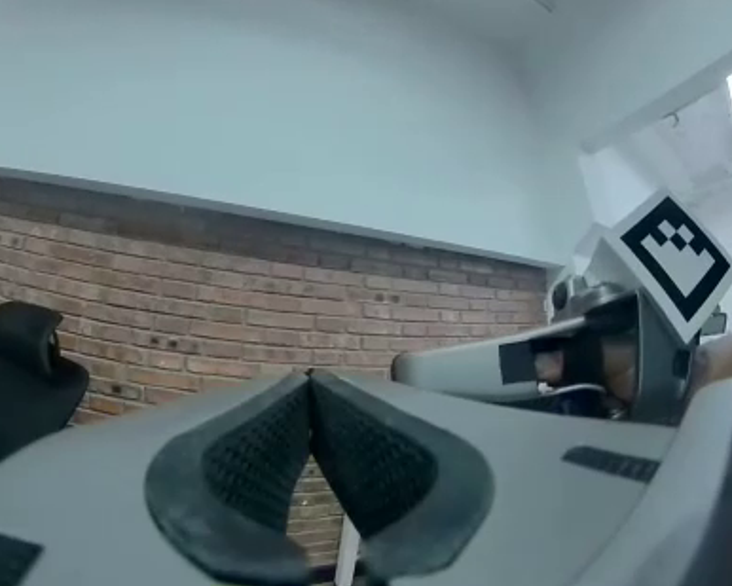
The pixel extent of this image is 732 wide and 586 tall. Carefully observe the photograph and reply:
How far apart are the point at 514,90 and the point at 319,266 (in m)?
1.84

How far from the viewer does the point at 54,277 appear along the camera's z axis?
60.7cm

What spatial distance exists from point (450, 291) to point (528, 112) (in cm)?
140.7

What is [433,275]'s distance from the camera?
4.152 ft

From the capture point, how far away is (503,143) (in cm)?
142.1

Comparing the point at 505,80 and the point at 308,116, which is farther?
the point at 505,80

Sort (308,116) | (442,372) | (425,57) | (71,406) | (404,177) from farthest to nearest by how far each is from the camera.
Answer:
(425,57), (404,177), (308,116), (71,406), (442,372)

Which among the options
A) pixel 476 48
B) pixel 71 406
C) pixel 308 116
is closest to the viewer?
pixel 71 406

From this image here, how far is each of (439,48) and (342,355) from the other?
173.9 centimetres

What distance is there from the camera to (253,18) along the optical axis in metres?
0.83

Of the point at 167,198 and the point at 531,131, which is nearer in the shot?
the point at 167,198

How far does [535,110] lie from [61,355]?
2.81 m

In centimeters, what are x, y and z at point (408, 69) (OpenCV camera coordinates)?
(26.4, -109.2, 117.7)

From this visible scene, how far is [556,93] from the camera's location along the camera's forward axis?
151.5 cm

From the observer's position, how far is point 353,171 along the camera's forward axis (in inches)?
38.62

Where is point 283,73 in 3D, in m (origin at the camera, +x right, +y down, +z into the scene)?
(-0.296, -0.861, 0.881)

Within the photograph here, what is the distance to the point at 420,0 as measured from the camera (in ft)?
4.36

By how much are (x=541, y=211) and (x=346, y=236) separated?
1158 millimetres

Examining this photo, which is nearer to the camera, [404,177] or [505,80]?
[404,177]

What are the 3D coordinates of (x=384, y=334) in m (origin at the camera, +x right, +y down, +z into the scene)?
(0.070, 0.161, 1.135)

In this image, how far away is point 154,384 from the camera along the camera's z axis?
760mm

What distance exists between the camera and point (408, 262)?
1.21 meters

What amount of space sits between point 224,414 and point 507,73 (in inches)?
95.61
